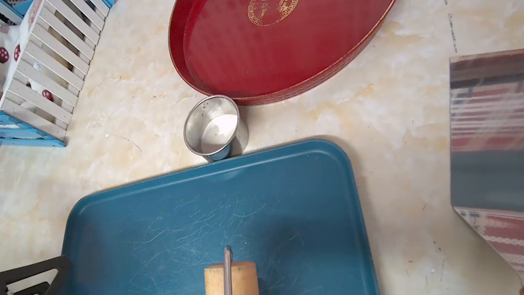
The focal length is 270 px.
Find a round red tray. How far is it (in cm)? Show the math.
Location: (281, 10)
Opposite edges: (170, 24), (380, 24)
Span in the image = 380 - 170 = 210 px
Actual span ≈ 28.4 cm
Depth = focal length * actual span / span in the image = 270 * 28.4 / 210 = 36.5 cm
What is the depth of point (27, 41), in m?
0.429
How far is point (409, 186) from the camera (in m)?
0.239
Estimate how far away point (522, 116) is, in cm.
22.0
